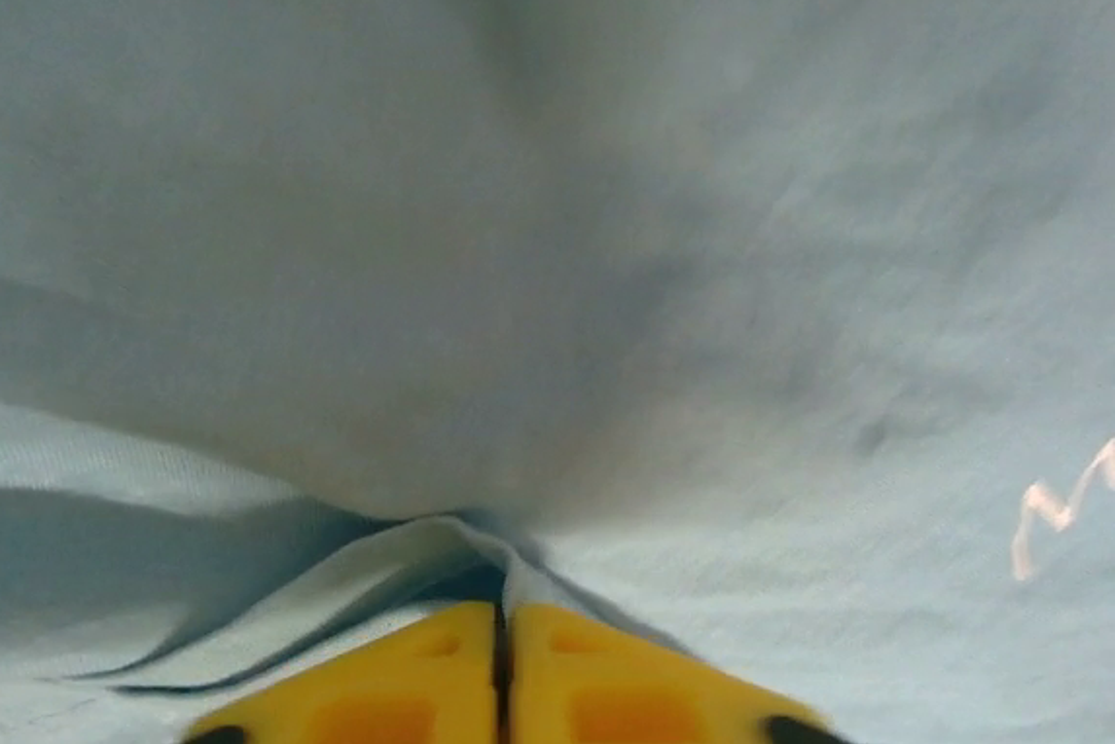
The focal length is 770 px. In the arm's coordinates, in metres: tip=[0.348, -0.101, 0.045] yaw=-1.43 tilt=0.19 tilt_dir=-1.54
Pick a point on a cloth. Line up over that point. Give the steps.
Cloth: at (654, 232)
Going straight down, the gripper lands at: (475, 525)
Error right in the picture ~ 0.025 m
Error up in the picture ~ 0.042 m
Picture right, in the arm's axes = (cos(yaw), sin(yaw)) = (cos(-1.43), sin(-1.43)) = (0.140, -0.990)
Picture up, in the arm's axes = (-sin(yaw), cos(yaw)) = (0.990, 0.140)
Move = error right * picture right + error up * picture up = 0.025 * (0.140, -0.990) + 0.042 * (0.990, 0.140) = (0.045, -0.019) m
Goal = tip + move = (0.348, -0.101) + (0.045, -0.019) = (0.393, -0.120) m
Length of the move = sqrt(0.045**2 + (-0.019)**2) = 0.049 m
Already lined up (within 0.02 m)? 0.049 >= 0.02, so no
